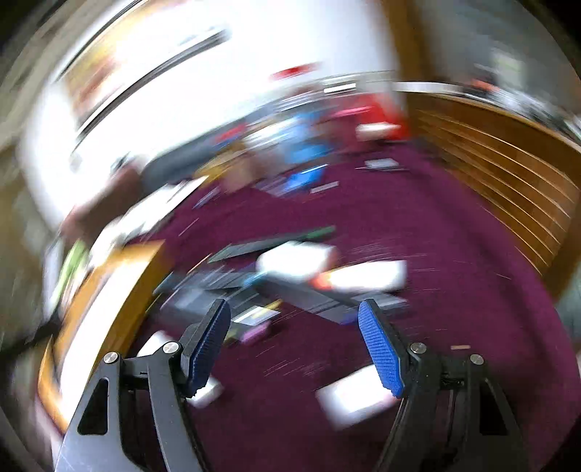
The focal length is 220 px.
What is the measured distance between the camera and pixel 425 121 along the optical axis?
95.9cm

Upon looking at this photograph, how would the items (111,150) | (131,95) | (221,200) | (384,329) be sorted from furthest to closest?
(111,150) > (131,95) > (221,200) > (384,329)

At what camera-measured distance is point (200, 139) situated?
1427mm

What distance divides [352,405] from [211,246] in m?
0.293

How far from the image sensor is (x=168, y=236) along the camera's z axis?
1.351 feet

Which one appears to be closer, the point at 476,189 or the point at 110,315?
the point at 110,315

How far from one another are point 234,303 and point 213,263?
9.2 centimetres

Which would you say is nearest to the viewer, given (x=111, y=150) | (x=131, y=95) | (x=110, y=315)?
(x=110, y=315)

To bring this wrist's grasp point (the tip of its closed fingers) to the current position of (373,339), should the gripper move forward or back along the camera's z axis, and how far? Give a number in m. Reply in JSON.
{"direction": "back", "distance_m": 0.040}

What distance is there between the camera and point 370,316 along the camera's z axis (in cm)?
9.5

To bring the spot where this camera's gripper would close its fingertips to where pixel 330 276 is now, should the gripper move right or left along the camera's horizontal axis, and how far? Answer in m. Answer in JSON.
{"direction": "right", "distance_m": 0.034}

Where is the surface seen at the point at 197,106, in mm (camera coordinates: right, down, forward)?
(-754, -1115, 1409)

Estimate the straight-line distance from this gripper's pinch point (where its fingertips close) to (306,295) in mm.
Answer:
71

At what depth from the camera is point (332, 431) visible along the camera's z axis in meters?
0.111

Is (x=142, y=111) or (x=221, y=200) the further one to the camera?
(x=142, y=111)

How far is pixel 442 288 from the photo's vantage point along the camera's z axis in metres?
0.171

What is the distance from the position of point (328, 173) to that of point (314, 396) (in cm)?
38.0

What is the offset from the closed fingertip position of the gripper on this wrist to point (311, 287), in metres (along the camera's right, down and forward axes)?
(0.016, 0.001, 0.073)

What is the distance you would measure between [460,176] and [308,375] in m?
1.080

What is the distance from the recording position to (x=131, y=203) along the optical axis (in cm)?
142.9

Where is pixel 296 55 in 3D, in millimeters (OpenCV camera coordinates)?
(34, -1401, 1195)

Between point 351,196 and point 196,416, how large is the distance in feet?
1.126

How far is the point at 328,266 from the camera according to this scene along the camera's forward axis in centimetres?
21.2

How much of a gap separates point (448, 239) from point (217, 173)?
58.4 centimetres

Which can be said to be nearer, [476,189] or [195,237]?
[195,237]

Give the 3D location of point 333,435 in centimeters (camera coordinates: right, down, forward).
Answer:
(2.8, 12.8, 10.8)

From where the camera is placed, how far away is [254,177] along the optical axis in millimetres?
477
